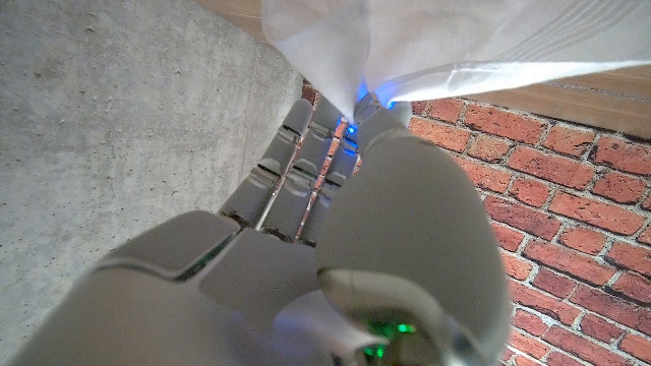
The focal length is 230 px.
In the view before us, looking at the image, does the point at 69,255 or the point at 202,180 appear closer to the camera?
the point at 69,255

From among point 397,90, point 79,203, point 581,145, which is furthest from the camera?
point 581,145

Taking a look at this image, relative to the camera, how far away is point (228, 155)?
2.283 ft

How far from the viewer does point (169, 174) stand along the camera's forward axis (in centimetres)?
54.8

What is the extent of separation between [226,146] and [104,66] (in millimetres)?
311

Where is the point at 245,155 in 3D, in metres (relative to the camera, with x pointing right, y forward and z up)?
(-0.284, 0.765, 0.112)

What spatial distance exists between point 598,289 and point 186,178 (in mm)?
1114

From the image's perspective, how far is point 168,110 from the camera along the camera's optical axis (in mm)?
499

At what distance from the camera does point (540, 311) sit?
0.656m

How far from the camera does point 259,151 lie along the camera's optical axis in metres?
0.828

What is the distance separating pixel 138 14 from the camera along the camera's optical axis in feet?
1.321

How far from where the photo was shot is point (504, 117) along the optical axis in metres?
0.605

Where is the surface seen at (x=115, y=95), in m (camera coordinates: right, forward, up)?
(-0.387, 0.409, 0.160)

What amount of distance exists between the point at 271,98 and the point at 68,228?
0.588m

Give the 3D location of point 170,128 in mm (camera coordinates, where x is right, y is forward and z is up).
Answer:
(-363, 515, 131)

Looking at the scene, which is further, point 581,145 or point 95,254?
point 581,145

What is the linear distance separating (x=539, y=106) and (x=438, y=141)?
22.4 centimetres

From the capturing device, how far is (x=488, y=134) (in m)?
0.624

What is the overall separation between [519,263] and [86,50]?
41.63 inches

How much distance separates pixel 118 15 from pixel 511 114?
34.13 inches

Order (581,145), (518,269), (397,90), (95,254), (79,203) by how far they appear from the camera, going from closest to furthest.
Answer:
(397,90), (79,203), (95,254), (581,145), (518,269)

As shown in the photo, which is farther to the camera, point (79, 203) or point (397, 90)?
point (79, 203)

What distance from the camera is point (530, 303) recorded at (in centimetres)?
66.2
